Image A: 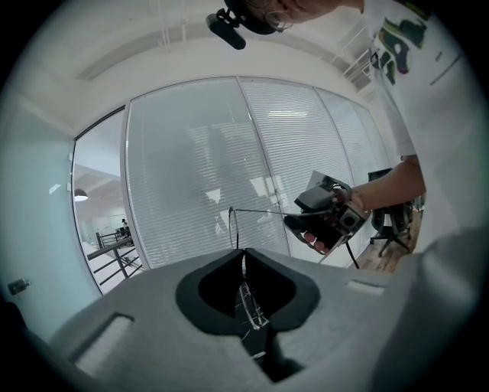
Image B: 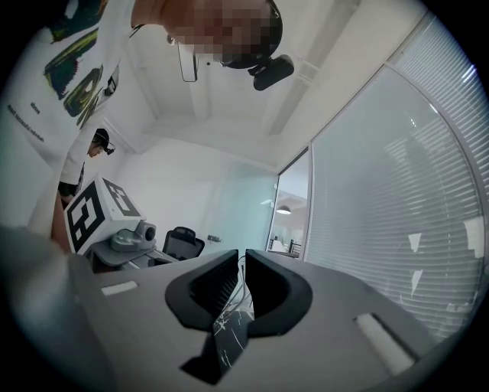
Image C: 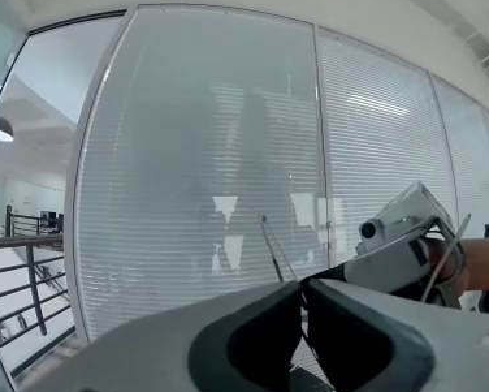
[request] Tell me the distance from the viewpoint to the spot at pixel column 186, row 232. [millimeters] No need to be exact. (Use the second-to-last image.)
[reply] 1328 millimeters
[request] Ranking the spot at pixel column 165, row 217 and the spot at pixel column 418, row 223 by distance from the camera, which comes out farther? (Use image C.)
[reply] the spot at pixel column 165, row 217
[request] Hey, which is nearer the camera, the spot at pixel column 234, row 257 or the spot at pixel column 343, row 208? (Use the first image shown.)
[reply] the spot at pixel column 234, row 257
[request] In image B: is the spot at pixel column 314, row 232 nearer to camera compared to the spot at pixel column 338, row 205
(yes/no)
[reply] no
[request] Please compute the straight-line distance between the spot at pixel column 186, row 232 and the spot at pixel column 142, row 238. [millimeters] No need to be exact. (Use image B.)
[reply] 1448 millimeters
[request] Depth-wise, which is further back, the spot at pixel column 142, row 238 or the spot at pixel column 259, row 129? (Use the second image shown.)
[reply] the spot at pixel column 259, row 129
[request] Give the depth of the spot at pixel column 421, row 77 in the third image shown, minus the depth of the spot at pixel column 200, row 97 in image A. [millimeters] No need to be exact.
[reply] 171 millimeters
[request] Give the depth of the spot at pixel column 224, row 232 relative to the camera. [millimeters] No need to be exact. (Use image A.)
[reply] 739 millimeters
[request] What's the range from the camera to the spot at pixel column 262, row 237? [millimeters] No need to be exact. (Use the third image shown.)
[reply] 754 millimeters
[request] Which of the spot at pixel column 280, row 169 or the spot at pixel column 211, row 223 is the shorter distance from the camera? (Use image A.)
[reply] the spot at pixel column 211, row 223
